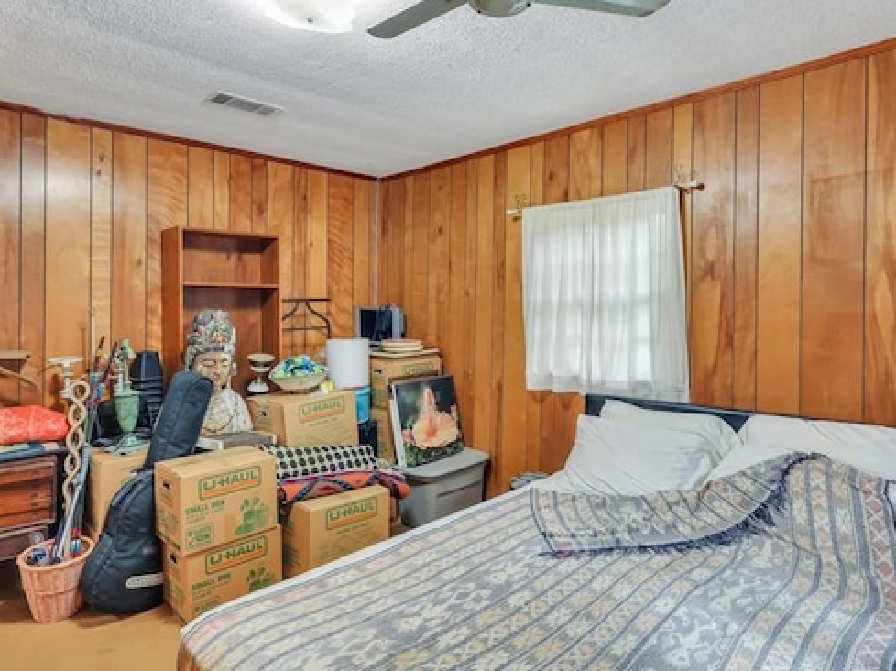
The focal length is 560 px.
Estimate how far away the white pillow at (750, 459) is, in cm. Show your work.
Edges: (707, 479), (794, 450)
True size ≈ 35.4 cm
Size in the image = √((794 − 707)² + (479 − 450)²) = 92 px
Depth = focal length × true size ÷ size in the image = 560 × 35.4 ÷ 92 = 215.5 cm
